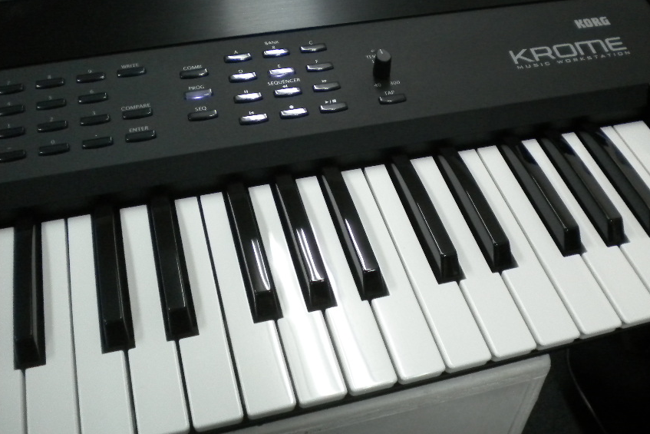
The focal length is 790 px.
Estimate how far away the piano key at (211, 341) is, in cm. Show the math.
Edge pixels: (175, 200), (224, 426)
Actual span ≈ 11.3 cm
Apparent span = sqrt((224 - 175)^2 + (426 - 200)^2) = 231 px
Distance from the camera = focal length * actual span / apparent span = 790 * 11.3 / 231 = 38.6 cm
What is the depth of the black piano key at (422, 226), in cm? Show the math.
Edge pixels: (397, 156), (454, 281)
Actual span ≈ 7.5 cm
Apparent span = sqrt((454 - 397)^2 + (281 - 156)^2) = 137 px
Distance from the camera = focal length * actual span / apparent span = 790 * 7.5 / 137 = 43.2 cm
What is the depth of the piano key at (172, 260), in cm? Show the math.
Edge pixels: (159, 198), (183, 338)
Actual span ≈ 7.1 cm
Apparent span = sqrt((183 - 159)^2 + (338 - 198)^2) = 142 px
Distance from the camera = focal length * actual span / apparent span = 790 * 7.1 / 142 = 39.5 cm
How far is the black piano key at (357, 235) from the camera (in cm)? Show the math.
Edge pixels: (328, 169), (376, 298)
Actual span ≈ 7.2 cm
Apparent span = sqrt((376 - 328)^2 + (298 - 169)^2) = 138 px
Distance from the camera = focal length * actual span / apparent span = 790 * 7.2 / 138 = 41.2 cm
